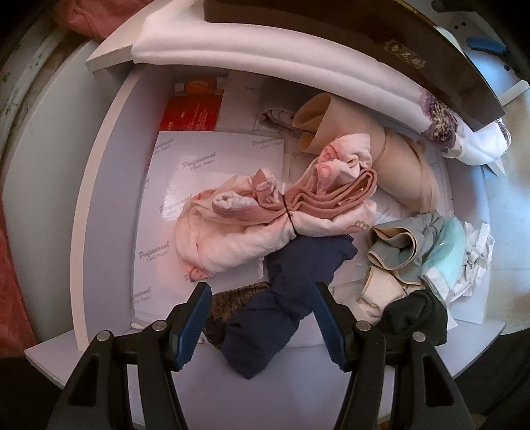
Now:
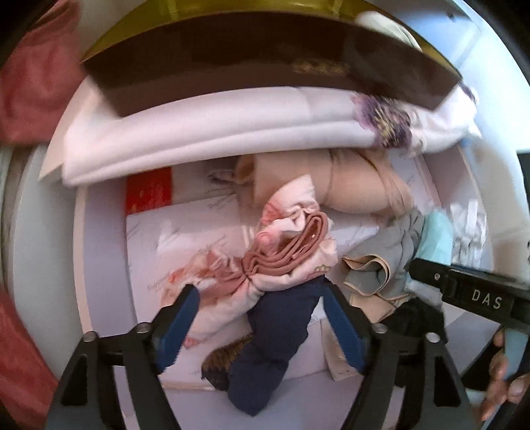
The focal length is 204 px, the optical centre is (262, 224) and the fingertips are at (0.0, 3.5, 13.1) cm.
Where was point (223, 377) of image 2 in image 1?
[217, 329]
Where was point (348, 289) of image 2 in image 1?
[370, 260]
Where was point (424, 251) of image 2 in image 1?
[441, 249]
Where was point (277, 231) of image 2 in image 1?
[337, 169]
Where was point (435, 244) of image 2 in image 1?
[452, 245]
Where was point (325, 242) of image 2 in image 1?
[368, 200]
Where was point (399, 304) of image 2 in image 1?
[409, 291]
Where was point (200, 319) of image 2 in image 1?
[220, 246]
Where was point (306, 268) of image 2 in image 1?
[348, 218]
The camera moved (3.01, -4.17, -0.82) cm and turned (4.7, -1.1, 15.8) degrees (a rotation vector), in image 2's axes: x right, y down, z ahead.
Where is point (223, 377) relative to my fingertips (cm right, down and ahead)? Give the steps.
Same point in image 1: (217, 329)
Lens distortion: too large to triangulate
Estimated depth ≈ 15.0 cm
Right of the camera ≈ -3.7 cm
Down from the camera ≈ 14.6 cm
Offset = (right, down, depth) - fingertips = (-3.7, 14.6, 15.0) - (0.0, 3.5, 13.1) = (-3.7, 11.1, 1.9) cm
Is that point where the fingertips would close? no
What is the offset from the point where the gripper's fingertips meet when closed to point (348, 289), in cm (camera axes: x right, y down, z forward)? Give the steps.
Same point in image 1: (370, 260)
Lens distortion: too large to triangulate
Estimated depth ≈ 17.6 cm
Right of the camera ≈ 8.2 cm
Down from the camera ≈ 6.3 cm
Offset = (right, down, depth) - fingertips = (8.2, 6.3, 17.6) - (0.0, 3.5, 13.1) = (8.2, 2.8, 4.5) cm
Is that point where the fingertips would close? no
